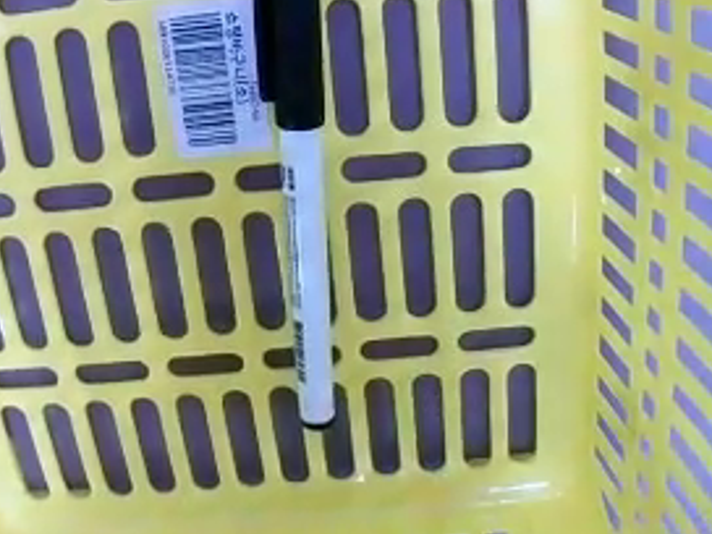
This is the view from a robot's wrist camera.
Estimate the camera's range to the black cap at (289, 27). Give it in cm. 21.6 centimetres.
How far is the barcode sticker at (205, 79) from where the picture was taken? Give it in cm. 23.3 centimetres.
Please determine how far apart the barcode sticker at (205, 79) and the point at (95, 331) are. Give it in cm. 8.0 centimetres.
